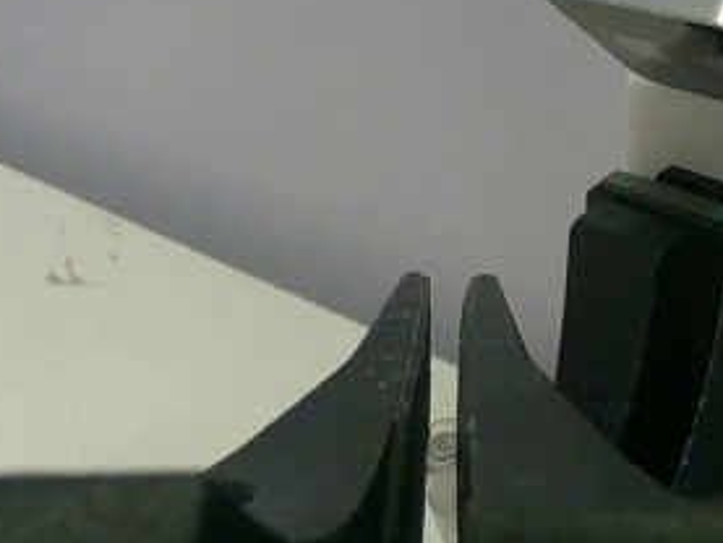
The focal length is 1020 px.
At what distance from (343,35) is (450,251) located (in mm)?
194

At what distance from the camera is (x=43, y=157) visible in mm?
920

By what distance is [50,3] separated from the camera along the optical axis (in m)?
0.853

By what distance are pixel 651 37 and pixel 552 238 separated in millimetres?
647

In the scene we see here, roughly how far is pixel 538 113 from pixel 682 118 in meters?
0.584

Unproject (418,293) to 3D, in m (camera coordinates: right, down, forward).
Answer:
(0.008, 0.003, 0.139)

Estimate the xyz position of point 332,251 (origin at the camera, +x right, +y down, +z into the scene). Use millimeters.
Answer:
(-22, -18, 865)

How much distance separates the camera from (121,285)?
0.789 meters

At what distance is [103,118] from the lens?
0.883 metres

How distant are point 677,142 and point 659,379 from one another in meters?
0.045

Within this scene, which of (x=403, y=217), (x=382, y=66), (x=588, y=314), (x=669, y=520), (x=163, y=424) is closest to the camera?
(x=669, y=520)

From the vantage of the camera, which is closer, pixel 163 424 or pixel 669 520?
pixel 669 520

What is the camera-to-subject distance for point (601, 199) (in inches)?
7.39

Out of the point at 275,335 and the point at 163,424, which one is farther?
the point at 275,335

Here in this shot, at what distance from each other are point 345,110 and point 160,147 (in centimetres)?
17.1

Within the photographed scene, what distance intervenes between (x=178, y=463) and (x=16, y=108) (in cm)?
40.2

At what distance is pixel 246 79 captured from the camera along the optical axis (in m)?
0.824

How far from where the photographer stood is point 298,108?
819 mm

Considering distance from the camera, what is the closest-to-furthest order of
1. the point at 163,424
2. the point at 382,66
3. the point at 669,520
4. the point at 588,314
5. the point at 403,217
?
1. the point at 669,520
2. the point at 588,314
3. the point at 163,424
4. the point at 382,66
5. the point at 403,217

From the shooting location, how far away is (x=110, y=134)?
88.7cm

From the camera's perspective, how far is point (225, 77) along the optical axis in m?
0.828

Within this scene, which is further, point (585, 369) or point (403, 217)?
point (403, 217)

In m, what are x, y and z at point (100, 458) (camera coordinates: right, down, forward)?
(-0.155, 0.111, 0.650)
